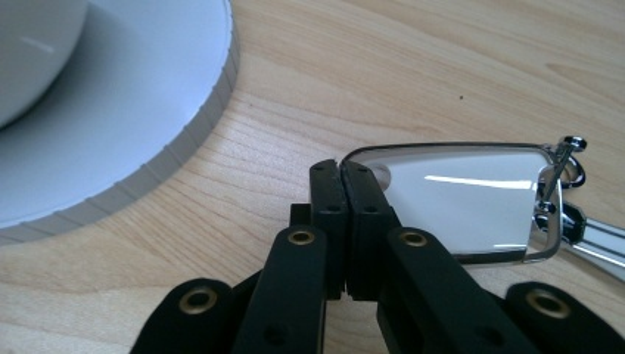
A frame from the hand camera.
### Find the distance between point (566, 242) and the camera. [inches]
4.7

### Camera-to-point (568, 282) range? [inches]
4.6

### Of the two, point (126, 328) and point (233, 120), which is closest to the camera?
point (126, 328)

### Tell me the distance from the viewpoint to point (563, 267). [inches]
4.7

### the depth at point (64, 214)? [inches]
4.2

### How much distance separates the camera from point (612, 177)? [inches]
5.4

